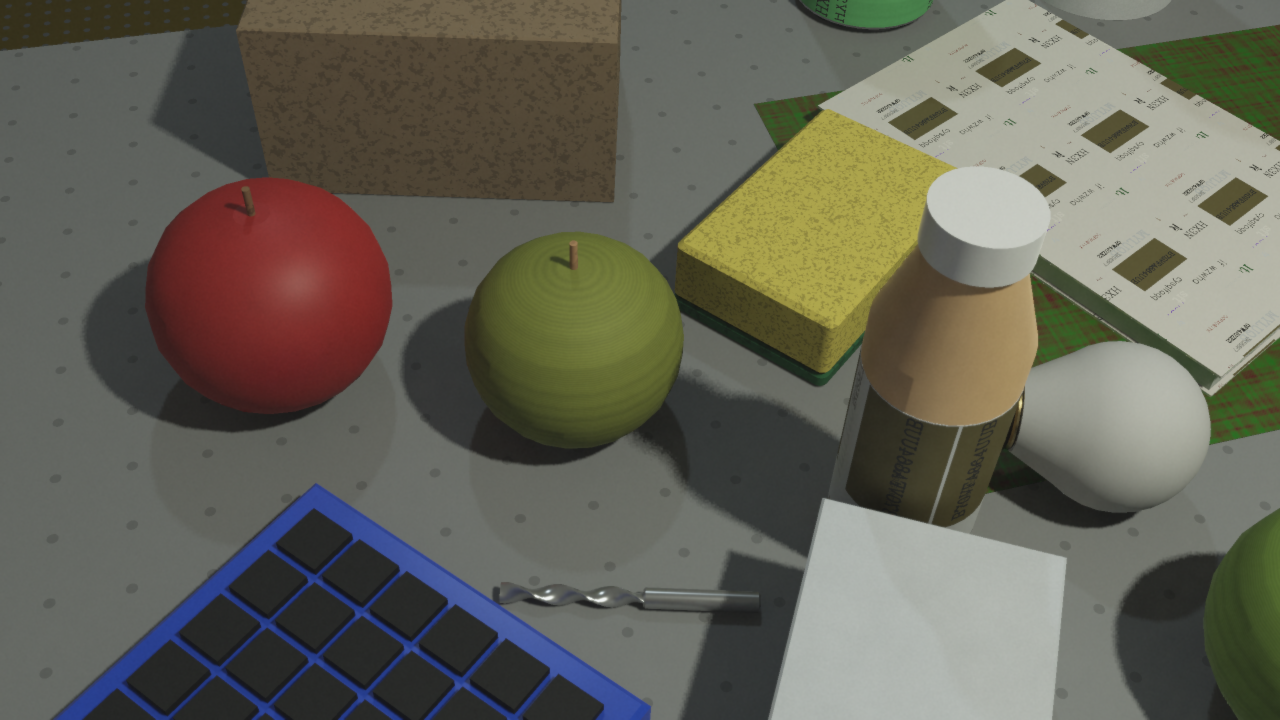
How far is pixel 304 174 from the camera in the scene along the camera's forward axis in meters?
0.533

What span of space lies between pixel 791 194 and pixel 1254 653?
0.223m

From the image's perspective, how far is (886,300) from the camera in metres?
0.359

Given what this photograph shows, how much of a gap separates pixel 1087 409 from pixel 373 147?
278 millimetres

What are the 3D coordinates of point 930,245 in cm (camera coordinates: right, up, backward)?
(7.1, 2.8, -33.5)

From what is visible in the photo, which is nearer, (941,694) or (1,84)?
(941,694)

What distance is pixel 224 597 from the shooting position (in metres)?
0.397

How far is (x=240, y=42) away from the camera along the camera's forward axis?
0.488 m

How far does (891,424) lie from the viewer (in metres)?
0.370

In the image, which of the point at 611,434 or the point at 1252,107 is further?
the point at 1252,107

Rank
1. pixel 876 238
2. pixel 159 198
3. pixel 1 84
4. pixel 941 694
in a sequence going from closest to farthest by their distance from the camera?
pixel 941 694 < pixel 876 238 < pixel 159 198 < pixel 1 84

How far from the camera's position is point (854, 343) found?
487mm

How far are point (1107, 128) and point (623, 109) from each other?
7.93 inches

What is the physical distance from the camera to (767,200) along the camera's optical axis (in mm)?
496

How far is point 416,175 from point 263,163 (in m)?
0.068

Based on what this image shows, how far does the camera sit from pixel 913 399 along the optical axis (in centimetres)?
35.9

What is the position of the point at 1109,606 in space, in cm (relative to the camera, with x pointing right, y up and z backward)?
(14.6, -7.7, -42.4)

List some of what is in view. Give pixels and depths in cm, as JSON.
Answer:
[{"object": "box", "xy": [437, 95], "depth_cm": 50.4}]
